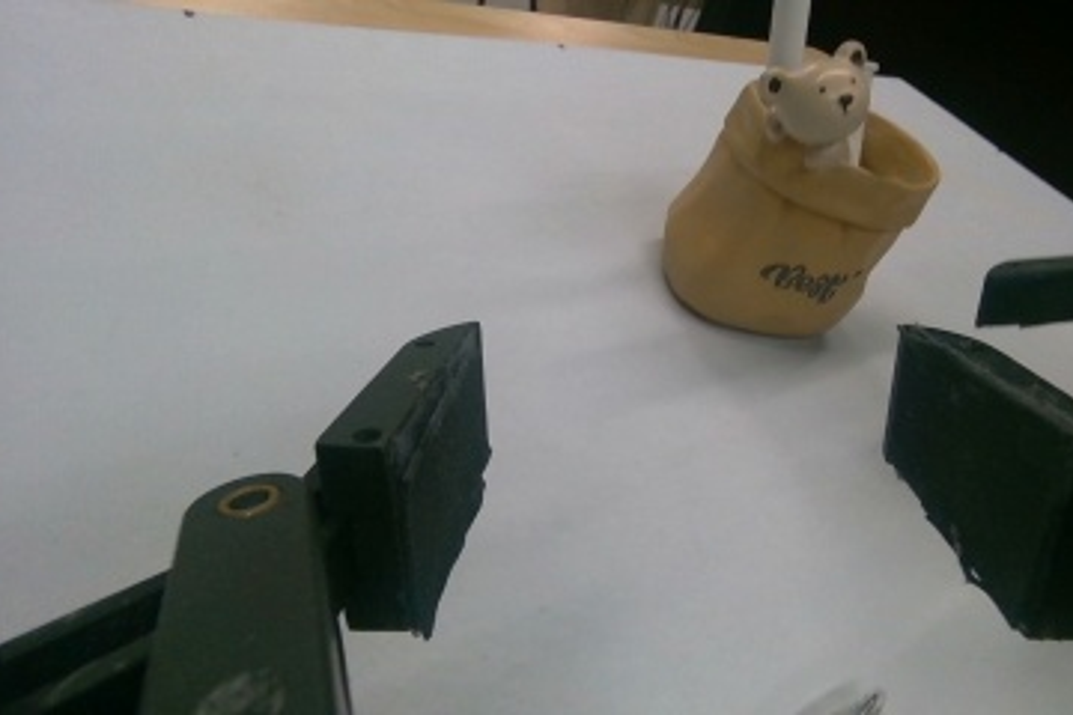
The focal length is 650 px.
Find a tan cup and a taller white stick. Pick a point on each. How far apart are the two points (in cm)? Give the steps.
Tan cup: pixel (782, 230), depth ≈ 22.1 cm
Taller white stick: pixel (788, 37), depth ≈ 22.3 cm
Difference across the image ≈ 6.8 cm
Depth difference = 22.3 - 22.1 = 0.2 cm
Straight-line distance = √(difference across the image² + depth difference²) = √(6.8² + 0.2²) = 6.8 cm
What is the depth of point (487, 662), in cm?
13.9
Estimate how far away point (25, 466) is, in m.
0.14
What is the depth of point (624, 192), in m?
0.30
